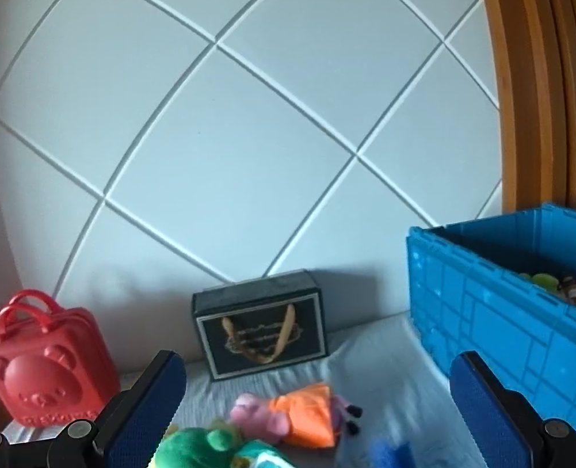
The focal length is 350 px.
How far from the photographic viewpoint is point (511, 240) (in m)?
0.687

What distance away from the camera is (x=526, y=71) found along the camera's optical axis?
75.0cm

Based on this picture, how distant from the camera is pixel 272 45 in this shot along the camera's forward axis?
731mm

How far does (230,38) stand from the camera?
0.708m

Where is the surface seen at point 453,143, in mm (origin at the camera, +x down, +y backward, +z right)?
(-254, -878, 447)

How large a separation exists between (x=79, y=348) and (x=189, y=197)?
0.402 m

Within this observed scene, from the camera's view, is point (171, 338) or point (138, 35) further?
point (171, 338)

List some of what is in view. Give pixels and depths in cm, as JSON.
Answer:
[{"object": "blue crate", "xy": [527, 322], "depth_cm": 33.6}]

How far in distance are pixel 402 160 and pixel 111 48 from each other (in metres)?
0.762

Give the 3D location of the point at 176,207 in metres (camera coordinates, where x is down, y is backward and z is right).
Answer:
(-0.061, -0.775, -0.251)

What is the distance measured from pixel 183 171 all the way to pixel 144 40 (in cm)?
32.5

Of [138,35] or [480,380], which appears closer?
[480,380]

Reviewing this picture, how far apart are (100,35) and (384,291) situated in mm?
976

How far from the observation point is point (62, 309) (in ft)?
2.092

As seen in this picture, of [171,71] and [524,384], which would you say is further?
[171,71]

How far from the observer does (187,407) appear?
671mm

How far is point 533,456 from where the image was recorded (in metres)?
0.054

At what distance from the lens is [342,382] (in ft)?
2.282
